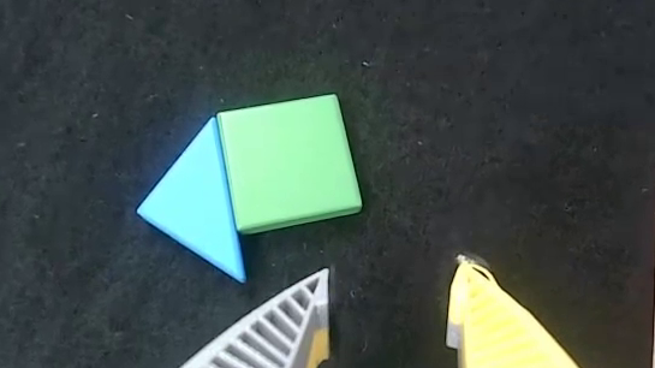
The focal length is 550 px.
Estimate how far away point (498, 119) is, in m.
0.17
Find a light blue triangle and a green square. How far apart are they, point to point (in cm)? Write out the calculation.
Light blue triangle: at (194, 208), depth ≈ 14.8 cm
Green square: at (289, 161), depth ≈ 15.3 cm
Offset across the image ≈ 2.8 cm
Depth offset = 15.3 - 14.8 = 0.5 cm
Total distance = sqrt(offset across the image^2 + depth offset^2) = sqrt(2.8^2 + 0.5^2) = 2.8 cm
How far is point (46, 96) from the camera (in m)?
0.16
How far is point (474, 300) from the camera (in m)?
0.12
